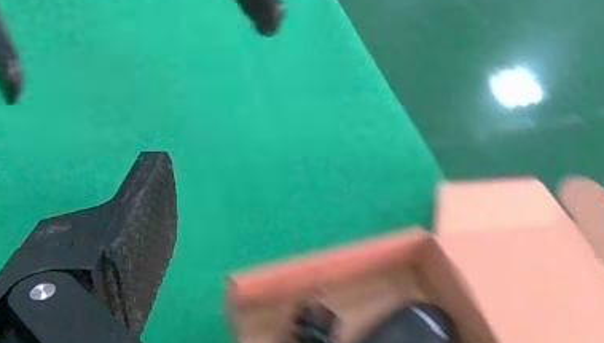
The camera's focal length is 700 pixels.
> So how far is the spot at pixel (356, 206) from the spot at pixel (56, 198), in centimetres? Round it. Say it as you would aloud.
twenty-four centimetres
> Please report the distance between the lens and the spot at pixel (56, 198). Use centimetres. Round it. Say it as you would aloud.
fifty-five centimetres
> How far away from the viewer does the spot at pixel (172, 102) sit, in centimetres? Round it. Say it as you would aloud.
sixty-five centimetres
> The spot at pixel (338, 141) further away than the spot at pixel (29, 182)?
yep
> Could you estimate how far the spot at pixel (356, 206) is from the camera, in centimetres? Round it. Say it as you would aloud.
sixty centimetres
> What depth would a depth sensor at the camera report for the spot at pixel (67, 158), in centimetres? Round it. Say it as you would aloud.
fifty-eight centimetres
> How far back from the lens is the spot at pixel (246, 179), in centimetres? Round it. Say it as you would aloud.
sixty centimetres
